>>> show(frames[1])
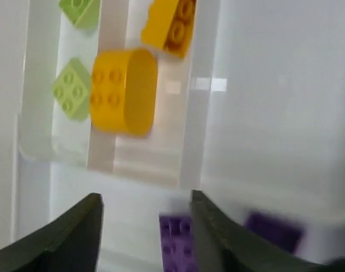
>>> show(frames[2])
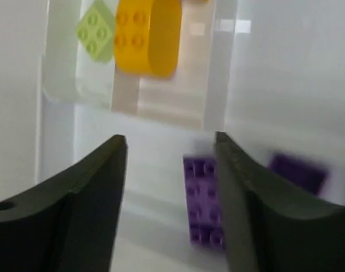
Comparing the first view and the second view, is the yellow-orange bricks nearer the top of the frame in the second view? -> Yes.
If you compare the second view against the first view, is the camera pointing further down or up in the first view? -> Up.
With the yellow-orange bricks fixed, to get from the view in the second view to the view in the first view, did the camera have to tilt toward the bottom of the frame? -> No.
